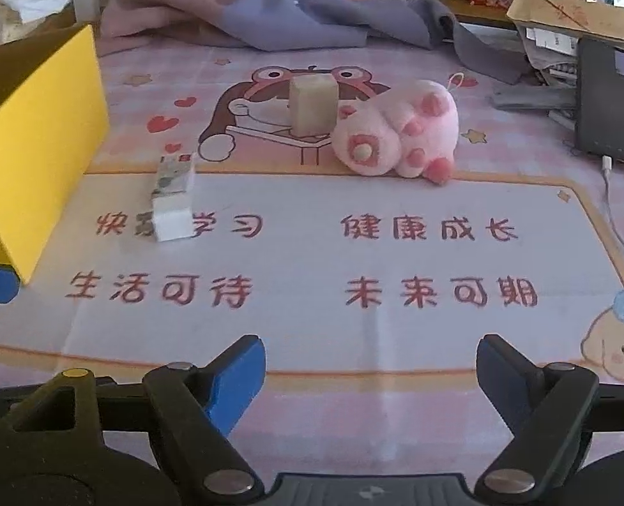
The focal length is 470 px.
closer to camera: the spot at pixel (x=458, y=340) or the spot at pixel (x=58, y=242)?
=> spot at pixel (x=458, y=340)
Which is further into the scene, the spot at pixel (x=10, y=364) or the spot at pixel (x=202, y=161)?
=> spot at pixel (x=202, y=161)
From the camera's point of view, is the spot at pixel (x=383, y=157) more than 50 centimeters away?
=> no
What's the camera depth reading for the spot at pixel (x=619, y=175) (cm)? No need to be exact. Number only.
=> 42
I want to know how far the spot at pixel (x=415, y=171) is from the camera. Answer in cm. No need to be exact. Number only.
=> 38
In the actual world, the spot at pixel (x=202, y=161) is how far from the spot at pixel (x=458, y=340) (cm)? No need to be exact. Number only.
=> 27
